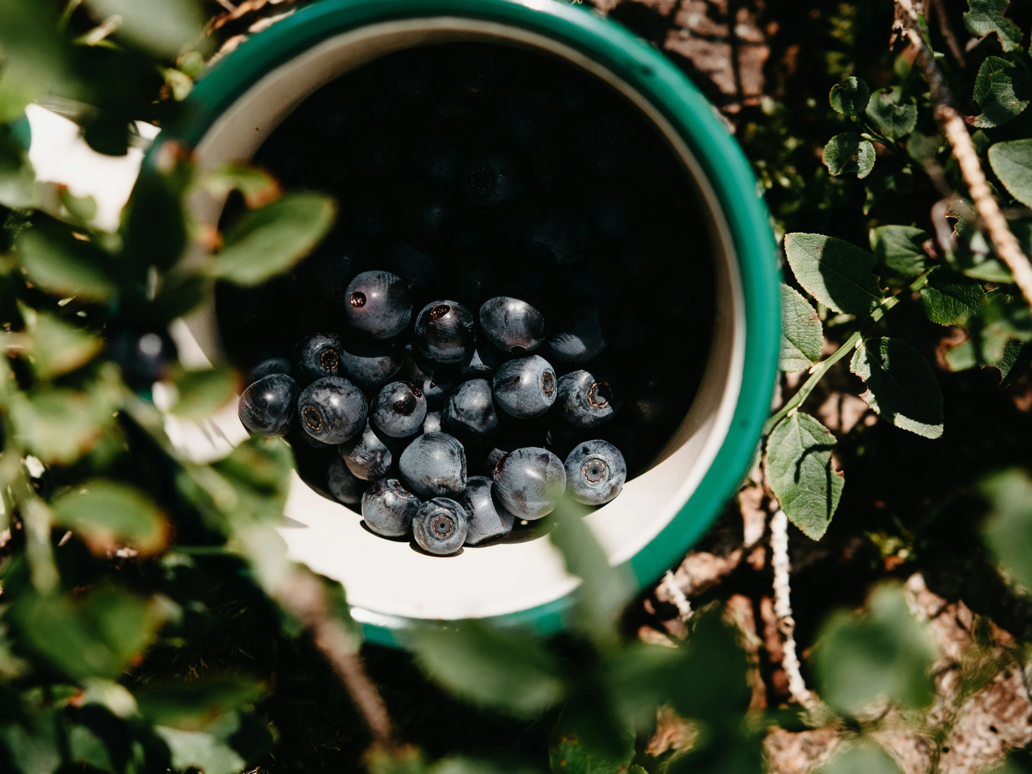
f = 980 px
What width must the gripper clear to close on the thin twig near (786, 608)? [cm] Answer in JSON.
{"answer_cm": 0.3}
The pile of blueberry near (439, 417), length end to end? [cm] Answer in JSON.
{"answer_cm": 6.0}
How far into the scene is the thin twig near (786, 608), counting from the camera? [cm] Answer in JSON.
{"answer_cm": 17.3}
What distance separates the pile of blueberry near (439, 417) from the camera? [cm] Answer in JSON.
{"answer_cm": 16.5}
